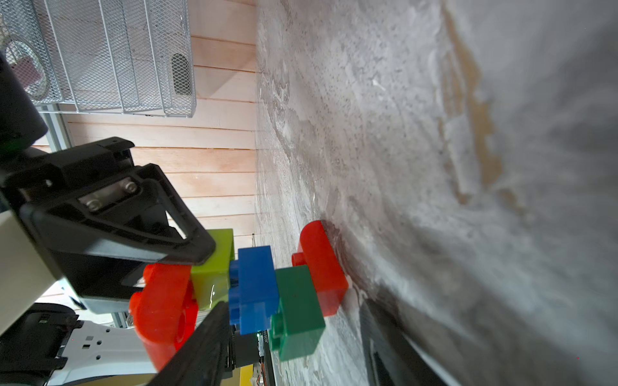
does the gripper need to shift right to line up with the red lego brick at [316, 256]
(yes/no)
yes
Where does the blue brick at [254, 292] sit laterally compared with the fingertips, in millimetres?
Probably 21 millimetres left.
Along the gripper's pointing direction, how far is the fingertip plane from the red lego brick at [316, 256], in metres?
I'd say 0.036 metres.
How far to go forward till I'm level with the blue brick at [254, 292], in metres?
0.009 metres more.
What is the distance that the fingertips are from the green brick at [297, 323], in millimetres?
About 6 millimetres straight-line.
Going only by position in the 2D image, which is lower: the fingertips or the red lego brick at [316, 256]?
In the 2D image, the fingertips appear lower than the red lego brick at [316, 256].
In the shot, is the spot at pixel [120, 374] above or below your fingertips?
In the shot, the spot at pixel [120, 374] is below the fingertips.
